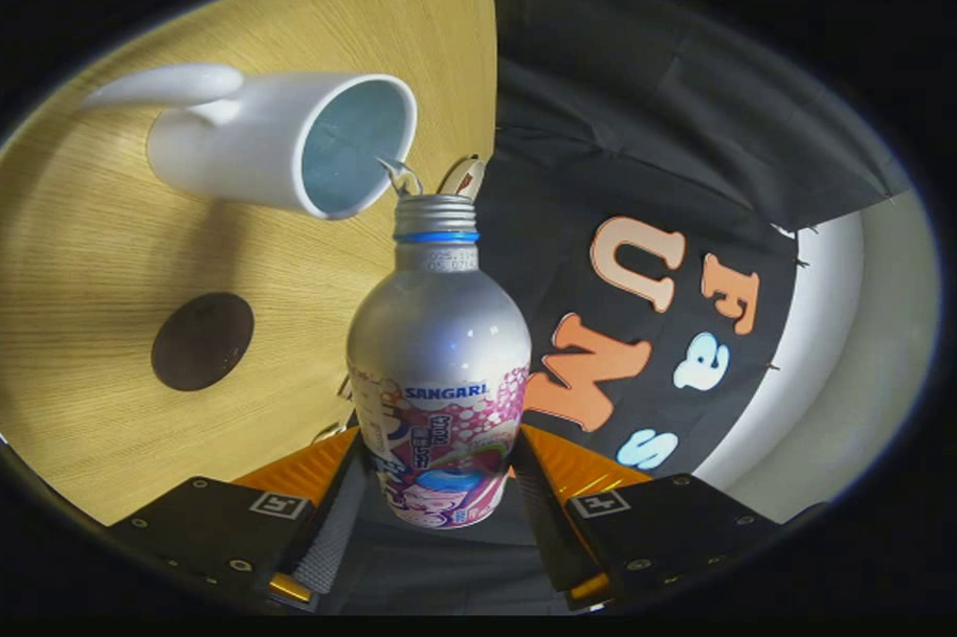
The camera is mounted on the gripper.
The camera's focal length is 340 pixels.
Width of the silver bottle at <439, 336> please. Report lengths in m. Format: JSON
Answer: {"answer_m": 0.061}
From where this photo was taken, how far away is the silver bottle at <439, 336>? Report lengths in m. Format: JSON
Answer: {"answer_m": 0.100}
